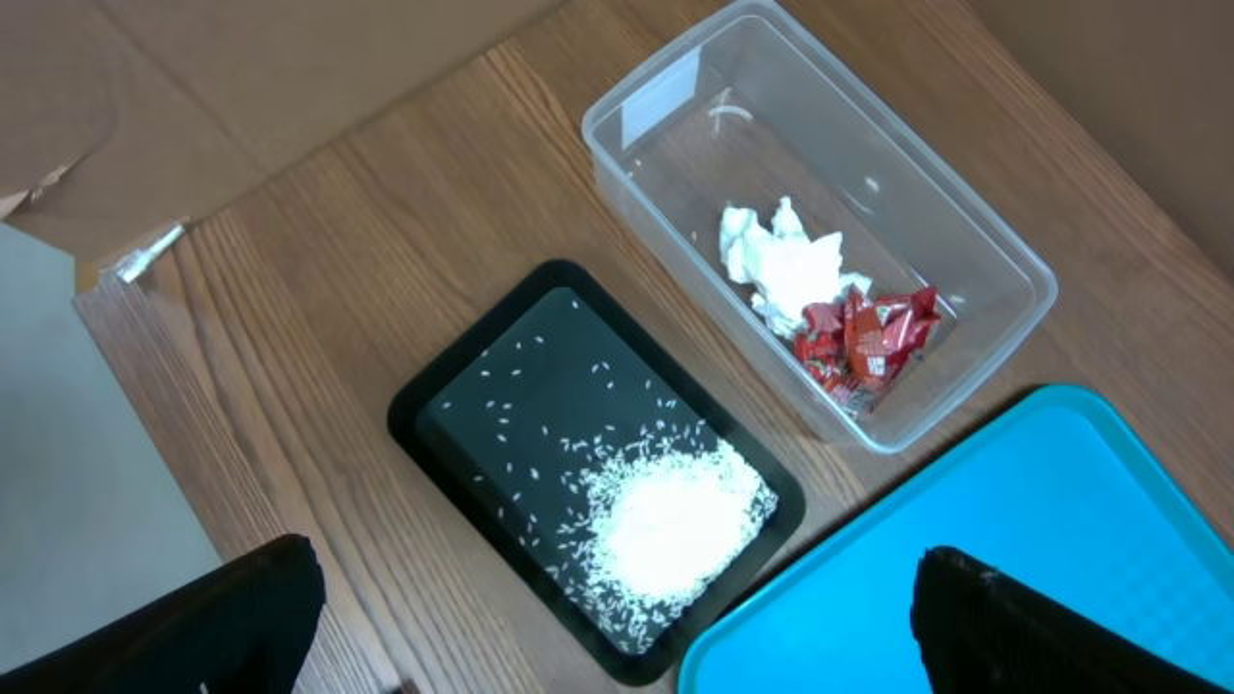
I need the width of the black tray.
198mm
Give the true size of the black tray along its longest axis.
288mm
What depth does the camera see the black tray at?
497mm
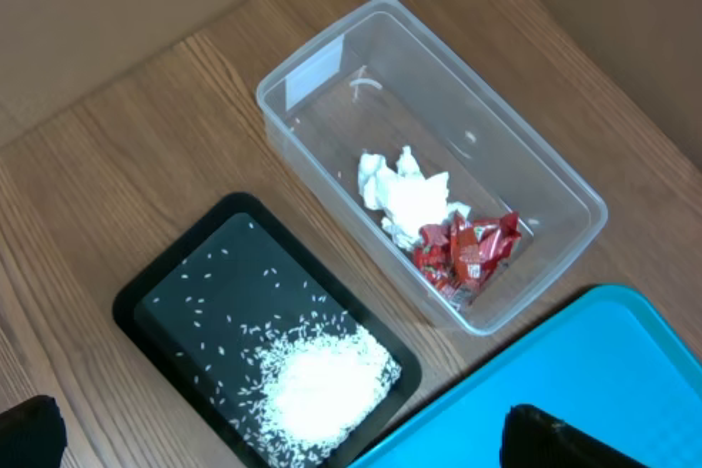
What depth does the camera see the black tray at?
506mm
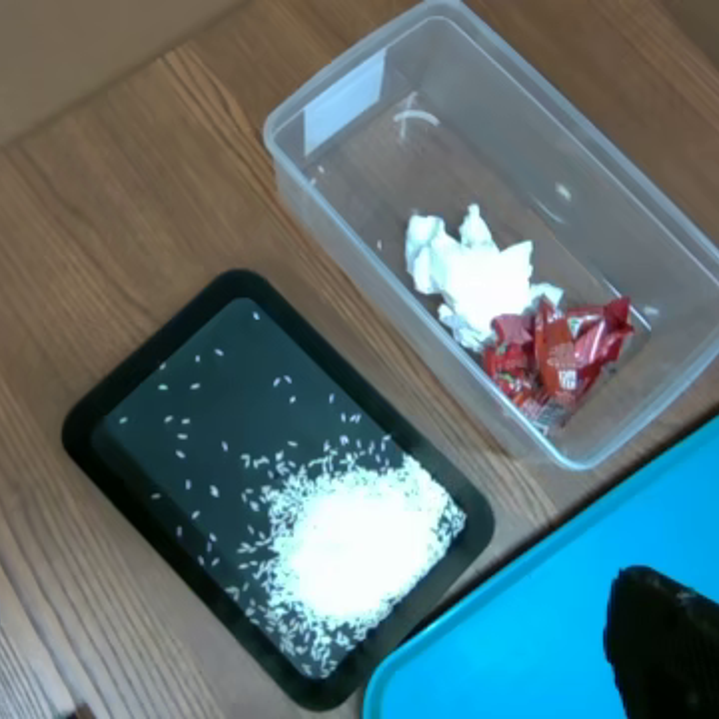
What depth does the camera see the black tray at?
497mm
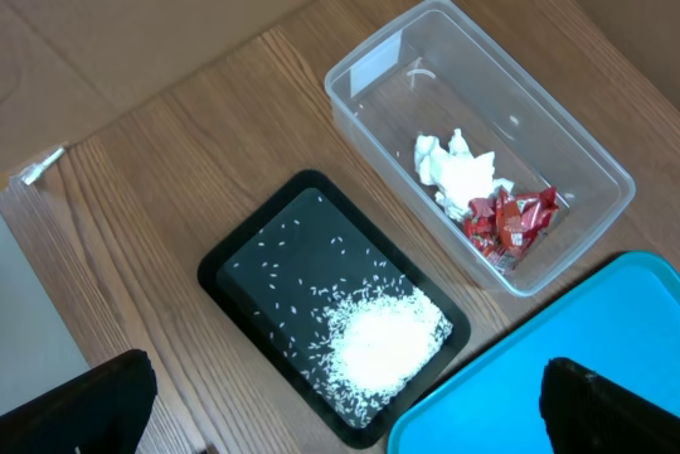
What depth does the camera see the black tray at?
498mm
